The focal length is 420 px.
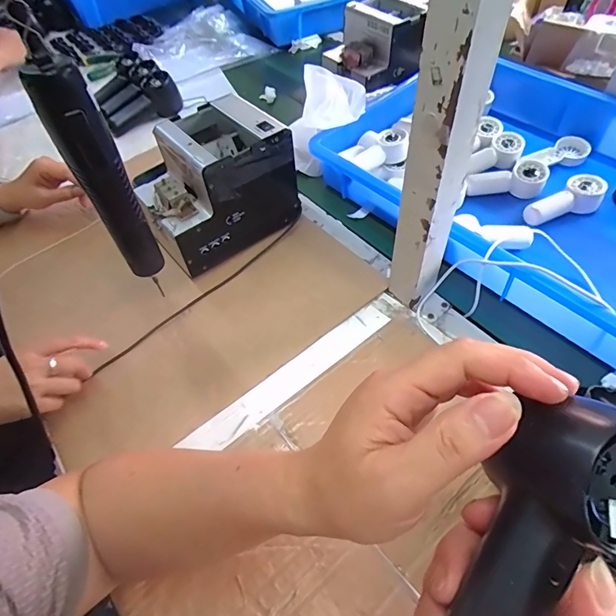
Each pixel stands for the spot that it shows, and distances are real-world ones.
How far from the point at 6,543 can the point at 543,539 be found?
29.2 cm

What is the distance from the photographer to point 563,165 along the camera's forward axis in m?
0.644

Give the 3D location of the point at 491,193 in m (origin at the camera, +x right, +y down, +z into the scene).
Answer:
(0.270, -0.169, 0.619)

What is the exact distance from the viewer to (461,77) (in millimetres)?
298

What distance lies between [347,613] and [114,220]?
38.2 centimetres

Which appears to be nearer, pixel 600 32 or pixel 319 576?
pixel 319 576

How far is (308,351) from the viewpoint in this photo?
0.482 meters

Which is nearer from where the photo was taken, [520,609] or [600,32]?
[520,609]

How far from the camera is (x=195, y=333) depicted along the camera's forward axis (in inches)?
20.37

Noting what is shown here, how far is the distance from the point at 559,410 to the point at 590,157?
2.033ft

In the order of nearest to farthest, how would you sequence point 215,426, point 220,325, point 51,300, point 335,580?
point 335,580
point 215,426
point 220,325
point 51,300

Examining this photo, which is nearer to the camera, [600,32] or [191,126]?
[191,126]

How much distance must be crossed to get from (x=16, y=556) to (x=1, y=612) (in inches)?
1.06

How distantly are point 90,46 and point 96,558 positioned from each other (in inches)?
50.11

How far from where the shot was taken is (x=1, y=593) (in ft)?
0.764

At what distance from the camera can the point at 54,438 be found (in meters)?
0.449

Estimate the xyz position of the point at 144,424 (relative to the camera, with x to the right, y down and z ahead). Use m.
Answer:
(-0.183, 0.130, 0.470)

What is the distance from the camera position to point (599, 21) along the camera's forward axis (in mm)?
636

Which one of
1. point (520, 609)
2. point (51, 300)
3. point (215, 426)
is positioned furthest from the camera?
point (51, 300)

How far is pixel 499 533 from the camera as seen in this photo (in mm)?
194

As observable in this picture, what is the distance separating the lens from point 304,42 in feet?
3.300

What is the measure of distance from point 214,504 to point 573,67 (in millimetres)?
807

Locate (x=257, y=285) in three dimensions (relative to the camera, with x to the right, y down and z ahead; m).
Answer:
(-0.067, -0.029, 0.555)
